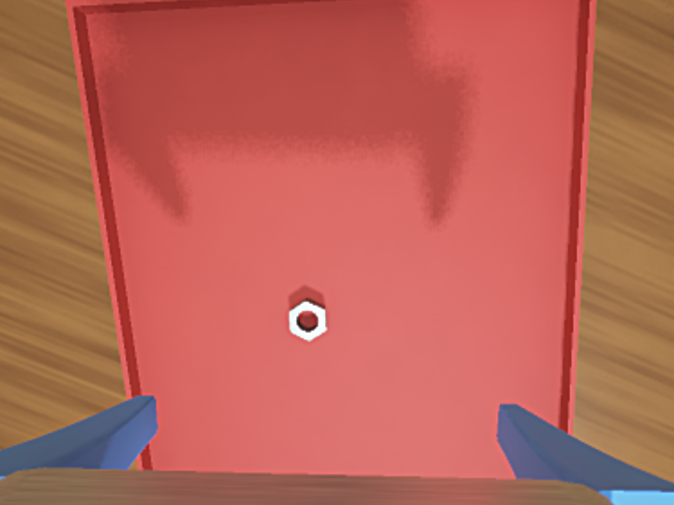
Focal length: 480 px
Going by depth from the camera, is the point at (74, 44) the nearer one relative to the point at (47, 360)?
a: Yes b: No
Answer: a
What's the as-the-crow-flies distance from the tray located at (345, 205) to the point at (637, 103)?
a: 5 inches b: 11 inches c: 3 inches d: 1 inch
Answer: a
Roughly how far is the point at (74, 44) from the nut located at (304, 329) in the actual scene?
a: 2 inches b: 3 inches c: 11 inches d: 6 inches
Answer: d
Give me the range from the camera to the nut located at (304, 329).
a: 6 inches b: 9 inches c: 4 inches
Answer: b
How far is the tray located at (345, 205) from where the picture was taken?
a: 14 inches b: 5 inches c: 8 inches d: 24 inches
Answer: c
